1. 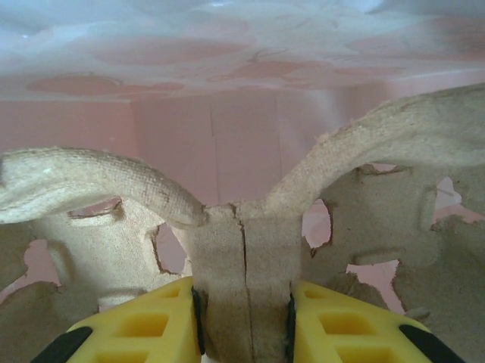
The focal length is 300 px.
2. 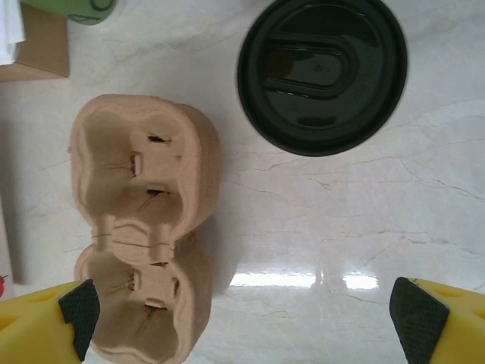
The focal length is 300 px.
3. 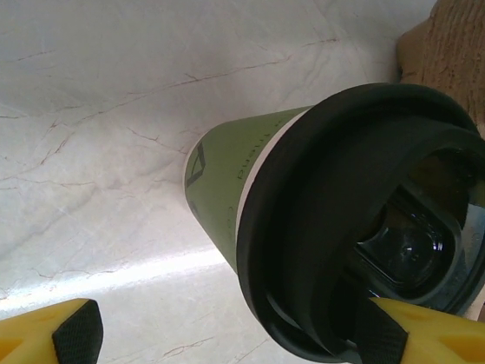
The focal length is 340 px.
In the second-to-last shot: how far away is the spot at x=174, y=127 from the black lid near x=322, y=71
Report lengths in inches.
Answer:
approx. 4.6 inches
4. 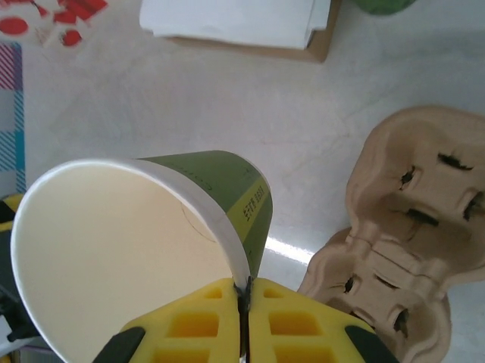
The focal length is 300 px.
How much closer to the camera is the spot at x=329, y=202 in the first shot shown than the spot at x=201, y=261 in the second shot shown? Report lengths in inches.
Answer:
5.9 inches
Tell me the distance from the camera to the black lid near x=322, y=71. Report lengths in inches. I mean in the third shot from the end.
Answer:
approx. 5.8 inches
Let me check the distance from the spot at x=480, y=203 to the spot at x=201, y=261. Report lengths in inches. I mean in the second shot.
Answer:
approx. 9.3 inches
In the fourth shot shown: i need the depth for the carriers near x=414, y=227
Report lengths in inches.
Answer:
approx. 8.9 inches
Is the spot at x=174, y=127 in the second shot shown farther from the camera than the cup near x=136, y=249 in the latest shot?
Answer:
yes
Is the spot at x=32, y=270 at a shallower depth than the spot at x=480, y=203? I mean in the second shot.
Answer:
no
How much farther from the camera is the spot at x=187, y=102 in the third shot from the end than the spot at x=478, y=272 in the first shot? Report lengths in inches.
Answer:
7.6 inches
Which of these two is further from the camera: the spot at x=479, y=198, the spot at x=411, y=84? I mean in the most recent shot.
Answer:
the spot at x=411, y=84
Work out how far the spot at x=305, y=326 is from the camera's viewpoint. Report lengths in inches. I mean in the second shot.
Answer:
approx. 11.5 inches
